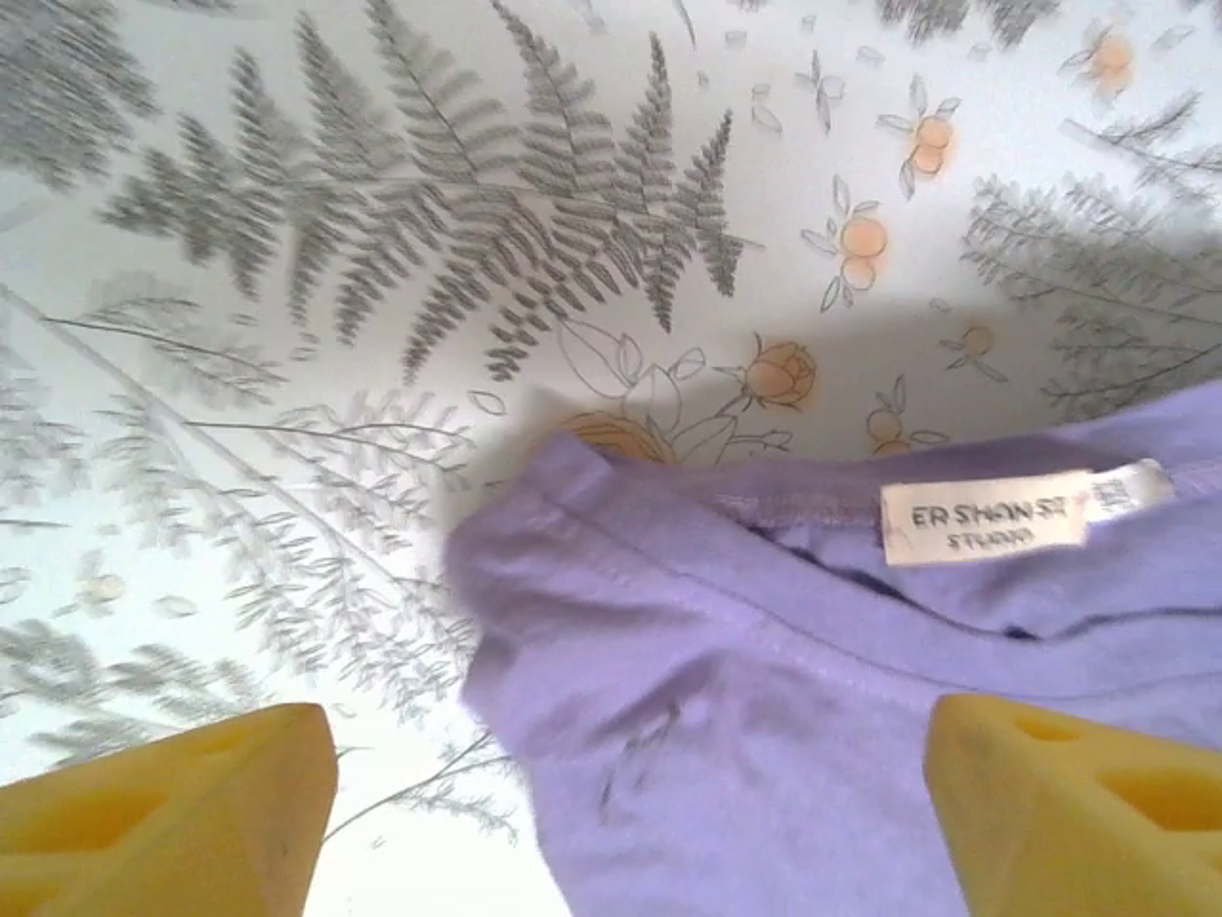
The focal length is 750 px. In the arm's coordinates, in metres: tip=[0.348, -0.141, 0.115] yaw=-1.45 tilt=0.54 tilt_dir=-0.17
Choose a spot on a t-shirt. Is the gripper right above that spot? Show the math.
T-shirt: pixel (711, 673)
Where the gripper would land: (579, 640)
Error right in the image ≈ 0.029 m
Error up in the image ≈ -0.009 m
Image right, in the arm's axes = (cos(yaw), sin(yaw)) = (cos(-1.45), sin(-1.45)) = (0.121, -0.993)
Image up, in the arm's axes = (-sin(yaw), cos(yaw)) = (0.993, 0.121)
Move = error right × image right + error up × image up = 0.029 × (0.121, -0.993) + (-0.009) × (0.993, 0.121) = (-0.005, -0.030) m
Target = tip + move = (0.348, -0.141) + (-0.005, -0.030) = (0.343, -0.171) m
Distance to move = √((-0.005)² + (-0.030)²) = 0.030 m
Lined up (within 0.02 m)? 0.030 ≥ 0.02, so no
